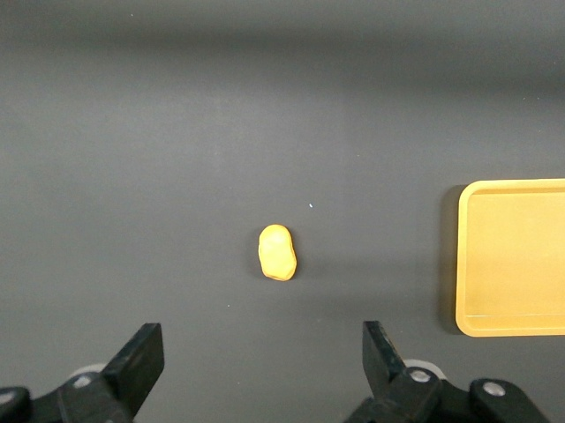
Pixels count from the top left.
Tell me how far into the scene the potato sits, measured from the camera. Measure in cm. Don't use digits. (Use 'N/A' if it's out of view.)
Fifty-five centimetres
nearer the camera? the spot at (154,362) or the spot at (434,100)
The spot at (154,362)
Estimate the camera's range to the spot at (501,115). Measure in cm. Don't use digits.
Fifty-six centimetres
